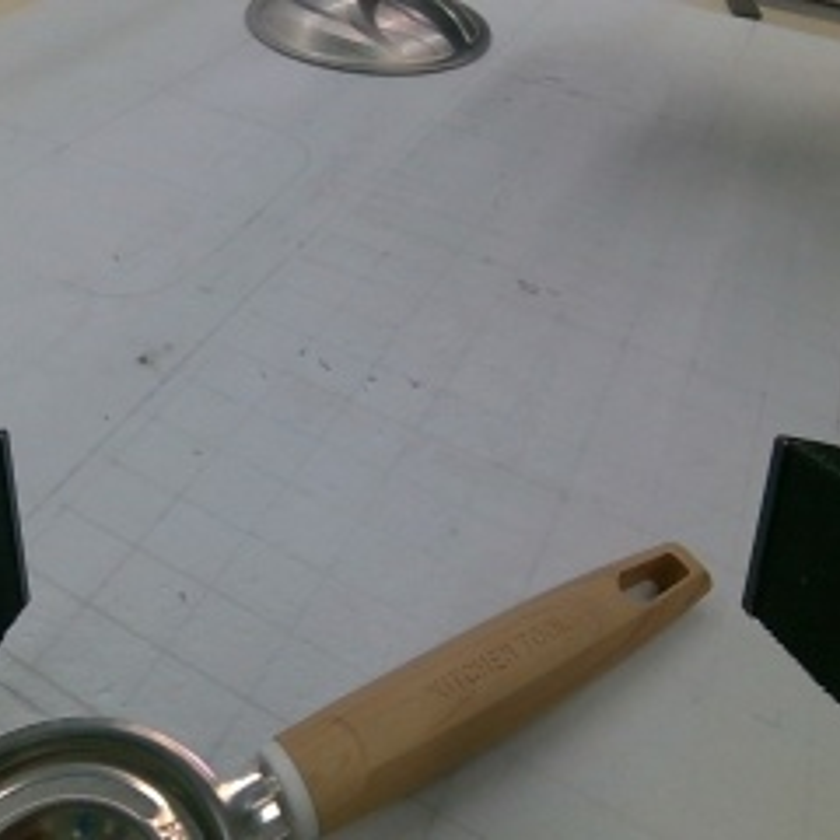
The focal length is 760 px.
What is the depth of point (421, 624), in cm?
19.3
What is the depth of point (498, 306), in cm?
28.3
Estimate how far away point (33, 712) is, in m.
0.17
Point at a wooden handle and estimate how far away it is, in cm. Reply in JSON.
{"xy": [449, 705], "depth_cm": 16.1}
